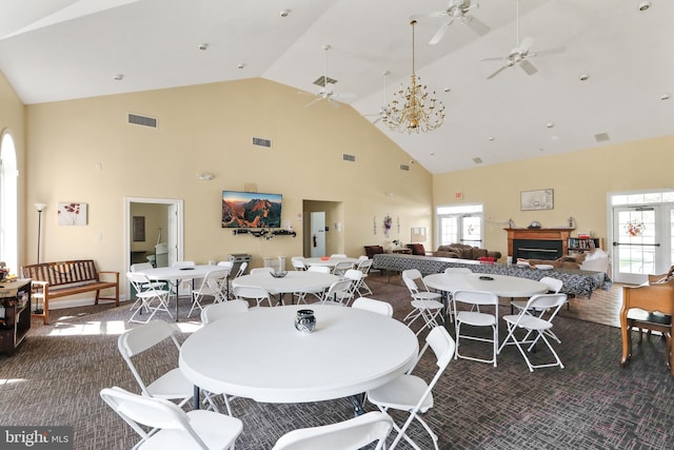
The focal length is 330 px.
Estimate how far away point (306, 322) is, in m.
1.960
